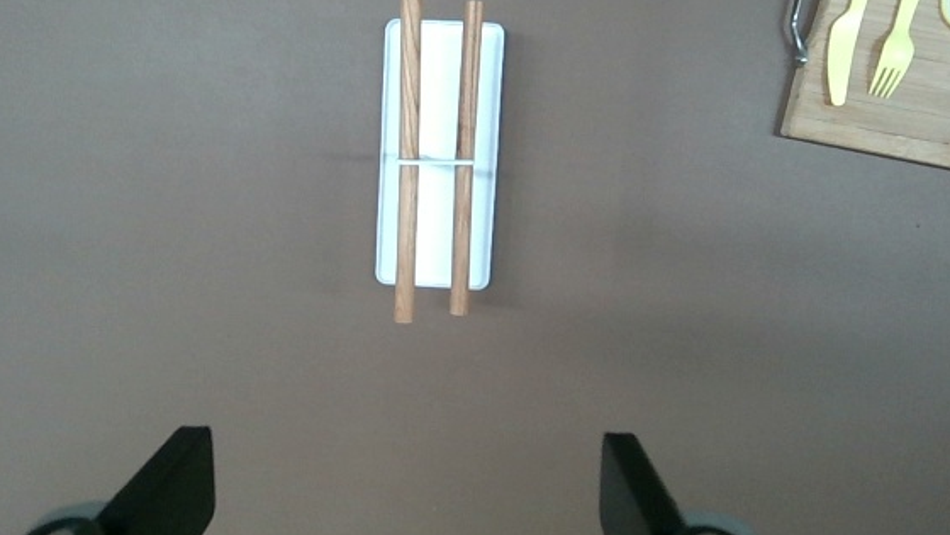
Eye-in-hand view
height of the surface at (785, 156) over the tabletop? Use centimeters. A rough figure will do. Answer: 0 centimeters
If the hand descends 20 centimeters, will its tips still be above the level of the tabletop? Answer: Yes
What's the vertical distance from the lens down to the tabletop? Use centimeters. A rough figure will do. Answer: 61 centimeters
